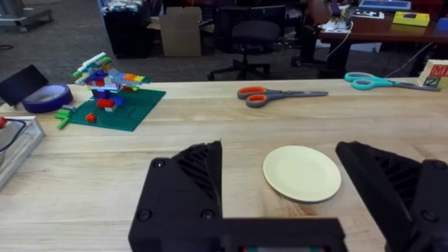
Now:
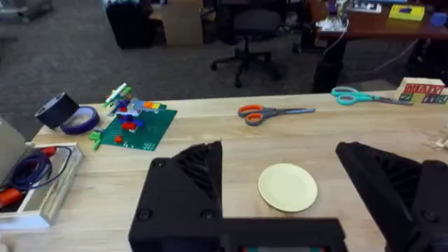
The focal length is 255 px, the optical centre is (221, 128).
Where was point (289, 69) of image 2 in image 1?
hidden
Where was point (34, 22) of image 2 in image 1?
[32, 32]
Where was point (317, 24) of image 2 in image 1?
[319, 26]
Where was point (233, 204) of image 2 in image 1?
[232, 192]
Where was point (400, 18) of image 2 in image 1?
[404, 23]
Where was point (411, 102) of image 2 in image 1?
[438, 88]
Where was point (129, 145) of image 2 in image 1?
[103, 125]
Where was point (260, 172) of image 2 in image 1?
[264, 155]
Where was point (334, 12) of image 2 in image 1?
[337, 15]
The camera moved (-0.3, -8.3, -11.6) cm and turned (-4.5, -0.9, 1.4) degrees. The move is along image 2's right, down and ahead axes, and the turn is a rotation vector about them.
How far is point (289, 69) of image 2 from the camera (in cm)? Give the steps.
Match in image 1: hidden, so can't triangulate
Depth by eye ≈ 264.3 cm
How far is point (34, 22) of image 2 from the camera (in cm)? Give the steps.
Match in image 1: (32, 32)
Lens distortion: small
With the camera's turn undone = (32, 32) rotated by (4.5, 0.9, -1.4) degrees = (30, 14)
Disparity in y = 14 - 22 = -8 px, too small to triangulate
Depth by eye ≈ 423.8 cm
